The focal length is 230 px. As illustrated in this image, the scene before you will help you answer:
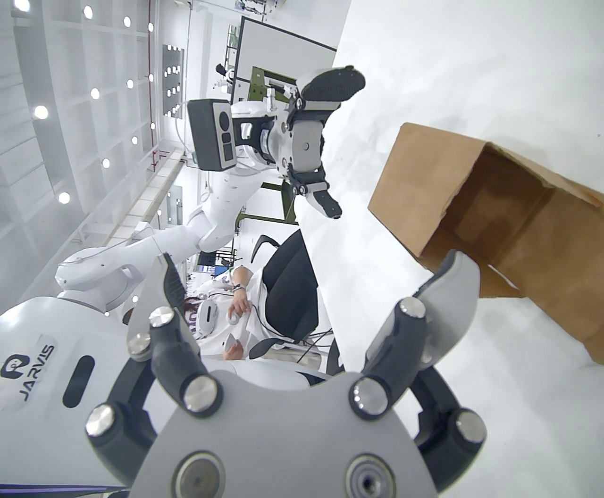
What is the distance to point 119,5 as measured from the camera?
410.5 centimetres

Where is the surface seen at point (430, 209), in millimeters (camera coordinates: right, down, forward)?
(88, -18, 147)

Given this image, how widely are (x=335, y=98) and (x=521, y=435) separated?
1.014 feet

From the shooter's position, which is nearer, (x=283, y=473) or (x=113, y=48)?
(x=283, y=473)

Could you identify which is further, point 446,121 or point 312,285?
point 312,285

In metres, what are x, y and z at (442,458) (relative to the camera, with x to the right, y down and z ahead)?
(0.038, 0.060, 0.053)

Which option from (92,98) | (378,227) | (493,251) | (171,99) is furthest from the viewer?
(171,99)

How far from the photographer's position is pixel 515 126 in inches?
6.45

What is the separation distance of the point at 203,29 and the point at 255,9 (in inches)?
66.29

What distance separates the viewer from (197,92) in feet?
18.746

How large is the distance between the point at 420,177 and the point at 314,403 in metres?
0.157

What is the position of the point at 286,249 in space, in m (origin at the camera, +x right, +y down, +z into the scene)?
(-0.051, 0.056, 0.919)

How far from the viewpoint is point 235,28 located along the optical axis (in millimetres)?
4633

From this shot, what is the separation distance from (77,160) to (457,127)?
613.4 centimetres

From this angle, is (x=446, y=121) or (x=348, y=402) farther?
(x=446, y=121)

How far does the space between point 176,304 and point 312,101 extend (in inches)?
7.87

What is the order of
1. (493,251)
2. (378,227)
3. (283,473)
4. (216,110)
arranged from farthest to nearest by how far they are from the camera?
(378,227), (216,110), (493,251), (283,473)

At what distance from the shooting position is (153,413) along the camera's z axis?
0.317 m

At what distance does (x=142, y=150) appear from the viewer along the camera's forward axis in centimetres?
598.8

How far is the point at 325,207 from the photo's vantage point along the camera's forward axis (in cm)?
24.8

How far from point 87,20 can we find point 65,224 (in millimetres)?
3845

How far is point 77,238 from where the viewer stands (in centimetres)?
438.0

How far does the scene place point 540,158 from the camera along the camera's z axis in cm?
14.8
